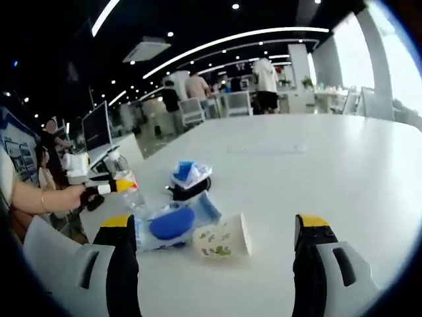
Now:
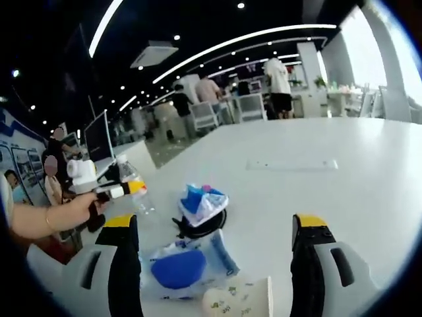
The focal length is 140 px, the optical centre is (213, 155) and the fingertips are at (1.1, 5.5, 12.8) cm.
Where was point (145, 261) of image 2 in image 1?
[144, 223]
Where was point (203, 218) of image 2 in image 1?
[192, 182]
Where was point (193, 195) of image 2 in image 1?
[184, 166]
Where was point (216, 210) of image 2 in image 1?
[202, 176]
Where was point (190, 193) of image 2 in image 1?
[182, 166]
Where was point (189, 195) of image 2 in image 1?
[180, 168]
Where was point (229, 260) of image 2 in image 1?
[213, 210]
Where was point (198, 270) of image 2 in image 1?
[188, 222]
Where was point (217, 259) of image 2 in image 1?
[204, 211]
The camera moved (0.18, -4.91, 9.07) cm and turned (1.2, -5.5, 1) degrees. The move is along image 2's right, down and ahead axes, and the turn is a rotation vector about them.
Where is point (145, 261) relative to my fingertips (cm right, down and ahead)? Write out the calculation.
Match in image 1: (144, 223)
Lens distortion: too large to triangulate
Depth ≈ 20.2 cm
Right of the camera ≈ -14.2 cm
Down from the camera ≈ 22.0 cm
Offset = (right, down, depth) - fingertips = (-14.2, 22.0, 20.2) - (1.1, 5.5, 12.8) = (-15.3, 16.5, 7.4) cm
If I closed now, would that point be between the fingertips? no
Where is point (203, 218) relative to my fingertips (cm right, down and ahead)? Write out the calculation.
Match in image 1: (192, 182)
Lens distortion: too large to triangulate
Depth ≈ 25.9 cm
Right of the camera ≈ -2.1 cm
Down from the camera ≈ 12.6 cm
Offset = (right, down, depth) - fingertips = (-2.1, 12.6, 25.9) - (1.1, 5.5, 12.8) = (-3.2, 7.1, 13.1) cm
If I closed now, would that point be between the fingertips? no
